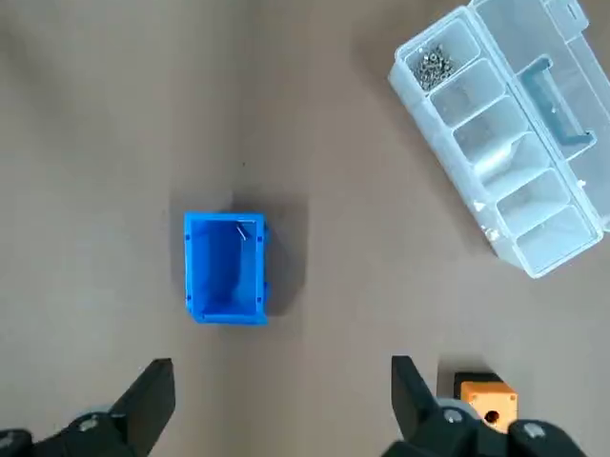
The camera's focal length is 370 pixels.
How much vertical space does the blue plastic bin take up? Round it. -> Its top is 8 cm up.
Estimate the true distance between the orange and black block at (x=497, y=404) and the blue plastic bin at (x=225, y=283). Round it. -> Close to 46 cm.
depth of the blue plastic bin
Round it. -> Depth: 60 cm.
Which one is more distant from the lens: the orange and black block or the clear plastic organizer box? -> The more distant is the orange and black block.
